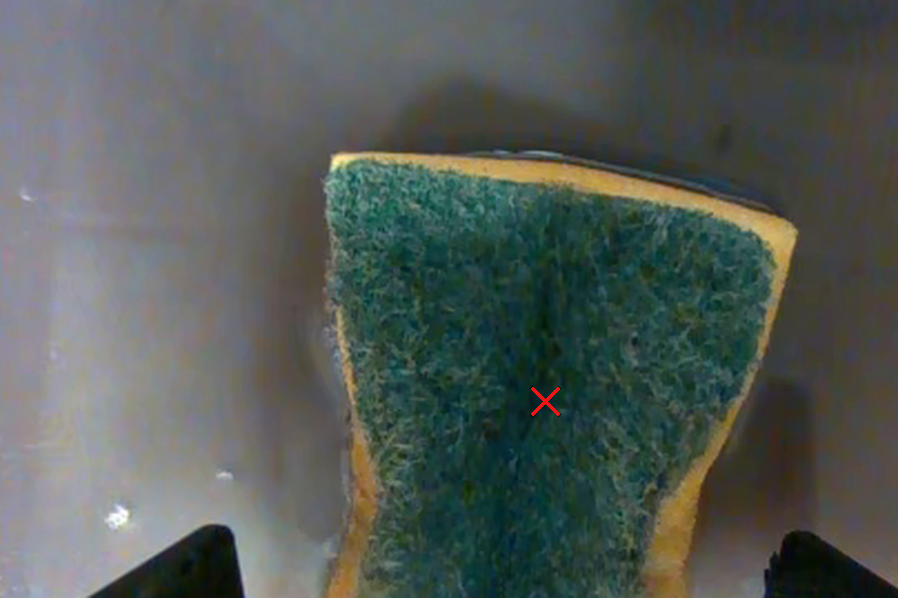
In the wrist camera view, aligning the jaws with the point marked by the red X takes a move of 0.5 centimetres right and 2.6 centimetres up.
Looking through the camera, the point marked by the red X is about 8.5 centimetres away.
